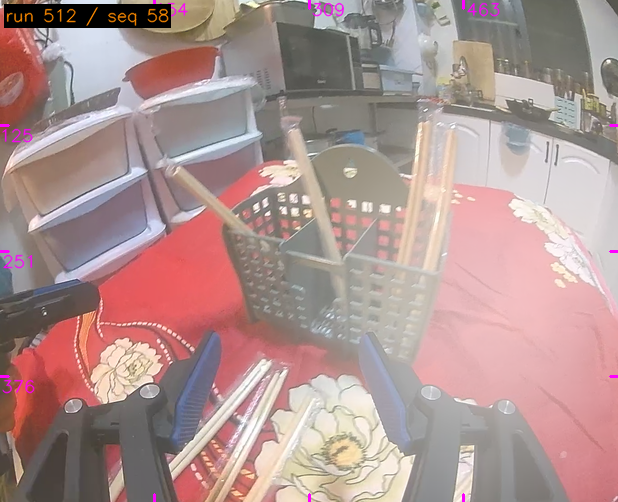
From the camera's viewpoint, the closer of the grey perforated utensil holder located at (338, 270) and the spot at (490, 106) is the grey perforated utensil holder located at (338, 270).
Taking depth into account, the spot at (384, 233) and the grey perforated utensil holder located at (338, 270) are 0.070 metres apart.
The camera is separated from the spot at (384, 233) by 0.234 metres.
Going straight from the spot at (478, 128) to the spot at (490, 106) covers 0.464 metres.
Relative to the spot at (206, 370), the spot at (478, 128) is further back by 1.213 metres.
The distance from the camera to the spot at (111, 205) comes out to 0.548 metres.
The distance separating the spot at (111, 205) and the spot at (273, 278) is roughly 0.568 metres.
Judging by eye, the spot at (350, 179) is 0.228 metres from the camera.
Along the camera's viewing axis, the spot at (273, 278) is 0.233 metres out.
